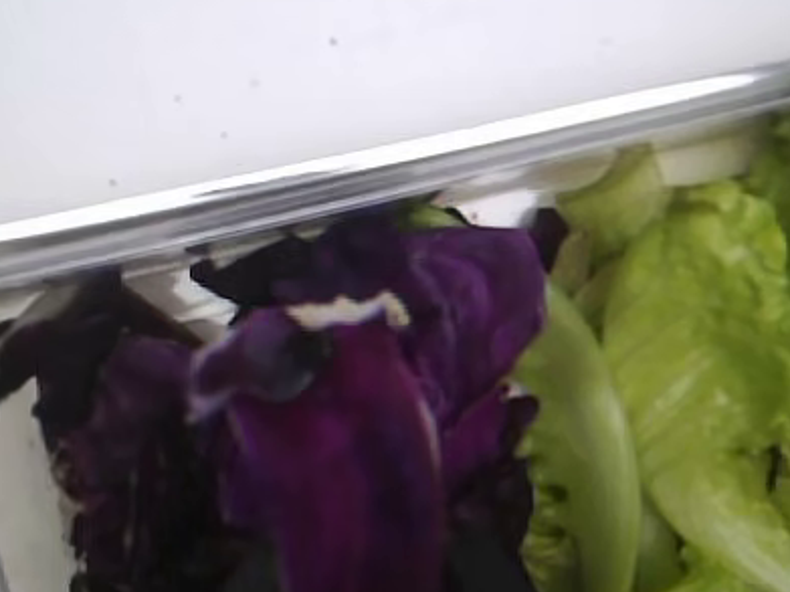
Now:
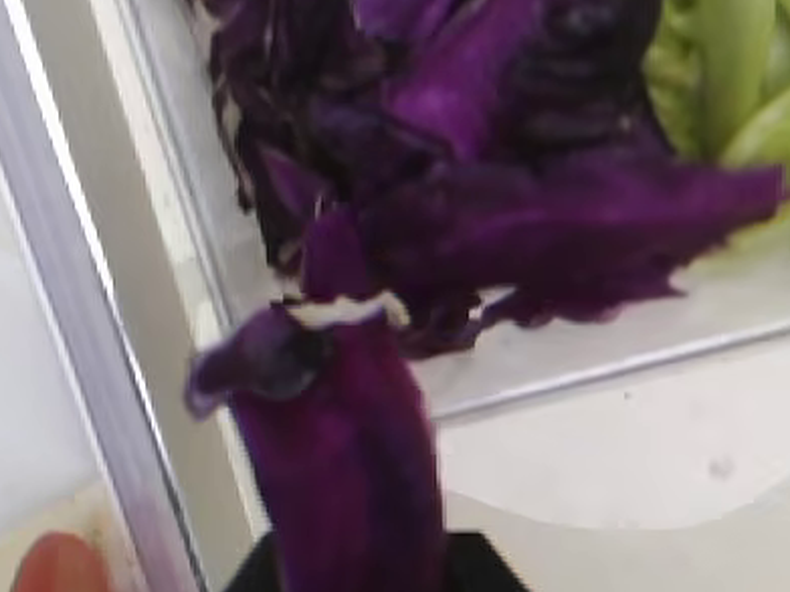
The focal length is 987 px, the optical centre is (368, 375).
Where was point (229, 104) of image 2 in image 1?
out of view
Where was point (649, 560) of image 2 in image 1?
out of view
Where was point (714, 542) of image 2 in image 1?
out of view
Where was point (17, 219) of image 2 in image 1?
out of view
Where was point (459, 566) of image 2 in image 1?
on the gripper
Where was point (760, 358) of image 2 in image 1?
out of view
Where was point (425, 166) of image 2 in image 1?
out of view
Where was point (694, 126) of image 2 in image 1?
out of view
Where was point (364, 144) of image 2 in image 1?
out of view
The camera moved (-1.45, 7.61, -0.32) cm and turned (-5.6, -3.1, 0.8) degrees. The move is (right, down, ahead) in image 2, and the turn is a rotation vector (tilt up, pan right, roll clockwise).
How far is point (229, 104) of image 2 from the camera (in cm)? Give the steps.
In image 1: out of view, so can't triangulate
Depth by eye: about 19.2 cm
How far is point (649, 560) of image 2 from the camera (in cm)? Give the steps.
In image 1: out of view, so can't triangulate
Depth by eye: about 25.0 cm
